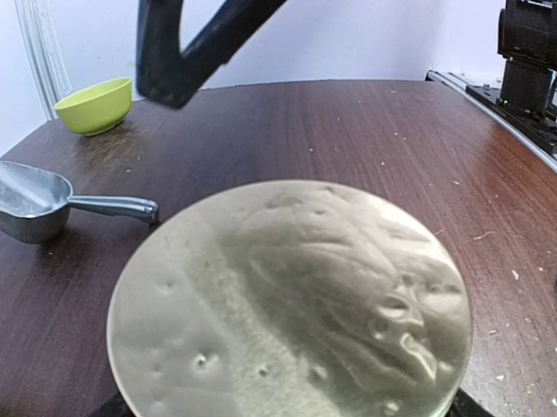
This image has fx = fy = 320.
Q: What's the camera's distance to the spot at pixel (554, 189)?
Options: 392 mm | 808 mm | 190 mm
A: 190 mm
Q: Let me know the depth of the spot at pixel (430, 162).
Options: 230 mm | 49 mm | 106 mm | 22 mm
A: 230 mm
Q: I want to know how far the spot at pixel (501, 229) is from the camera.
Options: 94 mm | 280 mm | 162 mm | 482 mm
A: 162 mm
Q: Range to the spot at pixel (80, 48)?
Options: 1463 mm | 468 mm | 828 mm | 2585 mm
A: 468 mm
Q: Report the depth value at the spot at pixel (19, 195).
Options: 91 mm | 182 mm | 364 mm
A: 182 mm
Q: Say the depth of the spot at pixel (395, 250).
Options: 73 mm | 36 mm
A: 73 mm
